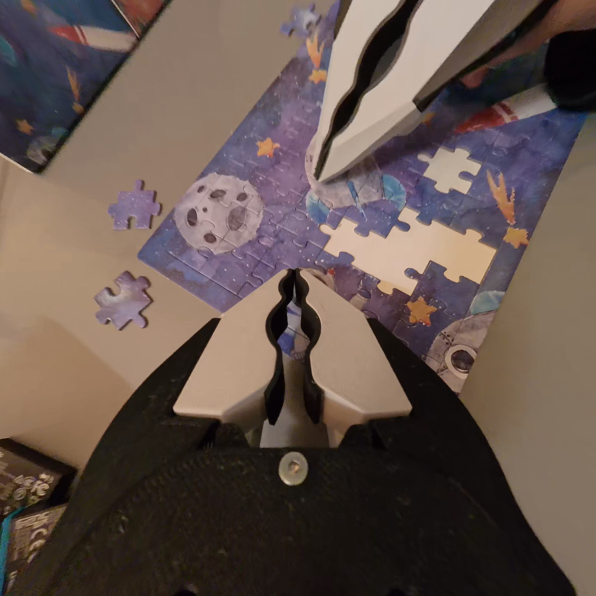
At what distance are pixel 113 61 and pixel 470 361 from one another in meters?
0.348

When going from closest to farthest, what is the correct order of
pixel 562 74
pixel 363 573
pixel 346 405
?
1. pixel 363 573
2. pixel 346 405
3. pixel 562 74

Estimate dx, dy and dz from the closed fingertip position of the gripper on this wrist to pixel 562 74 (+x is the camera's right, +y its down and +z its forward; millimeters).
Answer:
(180, -137, 18)

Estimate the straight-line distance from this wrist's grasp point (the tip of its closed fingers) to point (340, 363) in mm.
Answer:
83

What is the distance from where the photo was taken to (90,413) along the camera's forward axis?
0.148 meters

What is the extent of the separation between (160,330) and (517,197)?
246 millimetres

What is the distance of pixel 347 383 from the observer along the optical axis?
0.072m

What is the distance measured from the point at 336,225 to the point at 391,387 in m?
0.121

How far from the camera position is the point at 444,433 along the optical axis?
0.197ft

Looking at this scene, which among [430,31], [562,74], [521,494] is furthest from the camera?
[562,74]

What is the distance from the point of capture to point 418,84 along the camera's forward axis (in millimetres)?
112

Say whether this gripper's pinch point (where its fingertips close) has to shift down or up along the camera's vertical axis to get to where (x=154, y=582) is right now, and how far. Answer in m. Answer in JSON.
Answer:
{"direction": "down", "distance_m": 0.057}

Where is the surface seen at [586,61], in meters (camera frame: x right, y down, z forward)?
(0.187, -0.153, 0.162)

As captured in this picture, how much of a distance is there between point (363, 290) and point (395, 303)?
2.1 centimetres

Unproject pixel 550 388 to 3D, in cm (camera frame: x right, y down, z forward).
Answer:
(13.7, 4.9, 13.6)

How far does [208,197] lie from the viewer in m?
0.178

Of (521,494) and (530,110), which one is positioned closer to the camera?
(521,494)

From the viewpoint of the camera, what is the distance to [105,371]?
0.154 meters

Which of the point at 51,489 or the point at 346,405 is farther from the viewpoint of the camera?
the point at 51,489

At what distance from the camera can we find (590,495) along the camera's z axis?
123 mm

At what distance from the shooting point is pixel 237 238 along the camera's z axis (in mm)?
169

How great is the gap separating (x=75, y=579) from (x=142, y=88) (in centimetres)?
29.0

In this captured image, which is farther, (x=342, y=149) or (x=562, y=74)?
(x=562, y=74)

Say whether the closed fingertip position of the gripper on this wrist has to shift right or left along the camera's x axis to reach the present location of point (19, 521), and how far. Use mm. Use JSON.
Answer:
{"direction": "left", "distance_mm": 130}

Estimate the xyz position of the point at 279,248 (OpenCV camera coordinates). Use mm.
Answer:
(-12, -33, 166)

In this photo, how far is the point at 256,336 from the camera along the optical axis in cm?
8.8

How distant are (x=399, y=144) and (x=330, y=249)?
0.095 metres
